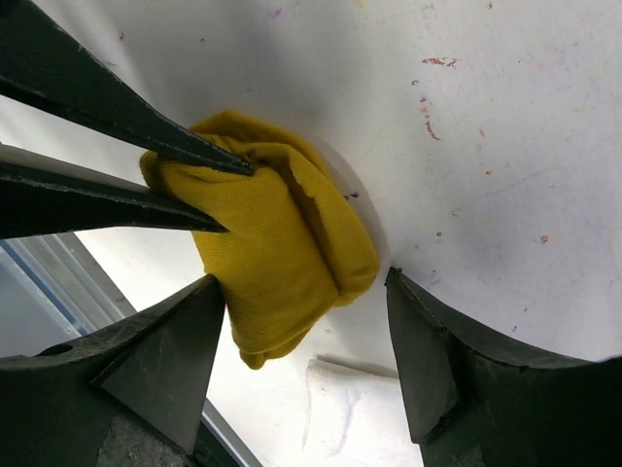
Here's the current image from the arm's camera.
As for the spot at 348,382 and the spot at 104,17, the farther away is the spot at 348,382.
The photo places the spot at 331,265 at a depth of 14.2 cm.
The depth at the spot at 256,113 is 13.4 cm.
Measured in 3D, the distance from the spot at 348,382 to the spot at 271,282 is 7.8 cm.
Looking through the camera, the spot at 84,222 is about 8.5 cm away.
